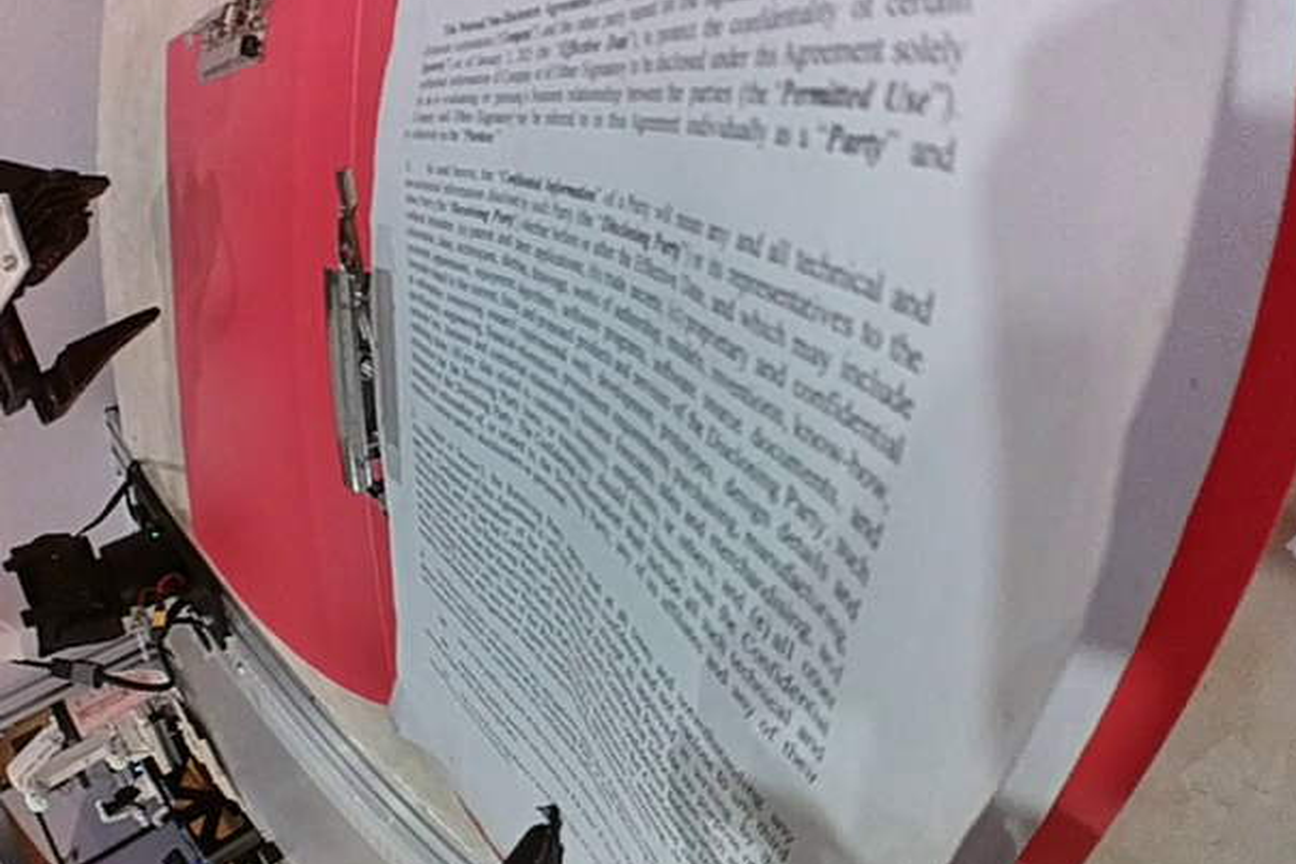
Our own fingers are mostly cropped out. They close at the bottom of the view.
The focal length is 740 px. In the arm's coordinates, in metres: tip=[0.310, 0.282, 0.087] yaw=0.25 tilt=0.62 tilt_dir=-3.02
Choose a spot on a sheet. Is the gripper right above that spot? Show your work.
Sheet: at (785, 267)
Where the gripper would land: (793, 752)
Gap right in the image ≈ -0.009 m
Gap up in the image ≈ 0.075 m
Image right, in the arm's axes = (cos(yaw), sin(yaw)) = (cos(0.25), sin(0.25)) = (0.969, 0.247)
Image up, in the arm's axes = (-sin(yaw), cos(yaw)) = (-0.247, 0.969)
Move = gap right × image right + gap up × image up = -0.009 × (0.969, 0.247) + 0.075 × (-0.247, 0.969) = (-0.027, 0.070) m
Goal = tip + move = (0.310, 0.282) + (-0.027, 0.070) = (0.283, 0.352) m
Distance to move = √((-0.027)² + 0.070²) = 0.075 m
Lined up (within 0.02 m)? 0.075 ≥ 0.02, so no
